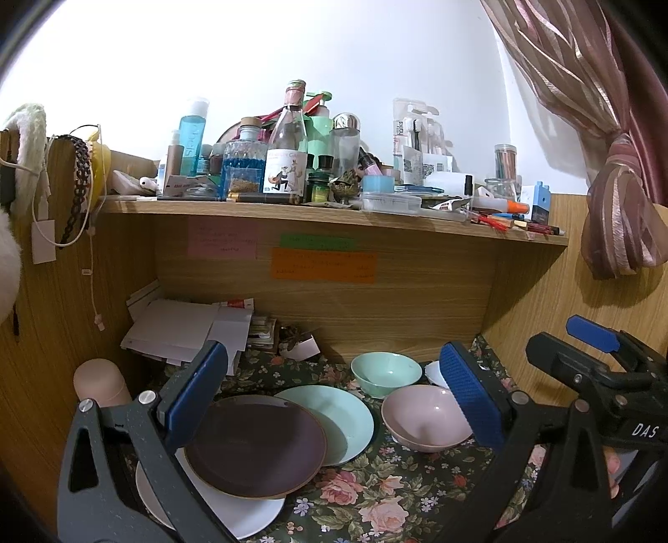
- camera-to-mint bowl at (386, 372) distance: 529mm
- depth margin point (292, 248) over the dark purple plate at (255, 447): 193mm
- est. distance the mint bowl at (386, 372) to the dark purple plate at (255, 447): 330mm
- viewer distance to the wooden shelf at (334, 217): 269mm
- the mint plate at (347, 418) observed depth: 388mm
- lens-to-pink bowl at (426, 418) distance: 375mm
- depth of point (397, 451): 313mm
